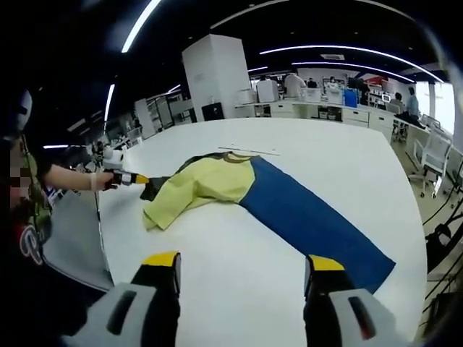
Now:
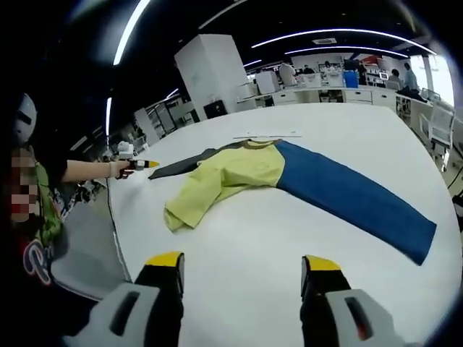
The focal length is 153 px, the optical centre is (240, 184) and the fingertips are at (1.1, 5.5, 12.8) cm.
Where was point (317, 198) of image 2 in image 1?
[273, 221]
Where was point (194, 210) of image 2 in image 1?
[166, 214]
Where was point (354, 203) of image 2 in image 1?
[307, 231]
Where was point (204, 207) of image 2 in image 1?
[175, 212]
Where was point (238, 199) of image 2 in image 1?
[205, 211]
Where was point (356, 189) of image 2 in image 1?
[314, 217]
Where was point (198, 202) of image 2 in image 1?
[171, 207]
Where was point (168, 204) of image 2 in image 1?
[145, 205]
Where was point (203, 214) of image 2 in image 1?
[174, 219]
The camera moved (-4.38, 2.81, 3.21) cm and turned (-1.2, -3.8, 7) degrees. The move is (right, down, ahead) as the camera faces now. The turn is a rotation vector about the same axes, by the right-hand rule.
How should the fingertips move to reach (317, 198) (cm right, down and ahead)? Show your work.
In image 1: (273, 221)
Lens distortion: too large to triangulate
Estimated depth ≈ 22.4 cm
Right of the camera ≈ 12.5 cm
Down from the camera ≈ 2.3 cm
From the fingertips = (right, down, depth) − fingertips = (12.5, 2.3, 22.4) − (1.1, 5.5, 12.8) = (11.4, -3.2, 9.6) cm
Is that point where the fingertips would close? no
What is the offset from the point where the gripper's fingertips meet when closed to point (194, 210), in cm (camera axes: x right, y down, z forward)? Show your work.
In image 1: (166, 214)
Lens distortion: too large to triangulate
Estimated depth ≈ 28.1 cm
Right of the camera ≈ -8.8 cm
Down from the camera ≈ 5.0 cm
From the fingertips = (right, down, depth) − fingertips = (-8.8, 5.0, 28.1) − (1.1, 5.5, 12.8) = (-9.9, -0.5, 15.3) cm
Is that point where the fingertips would close? no
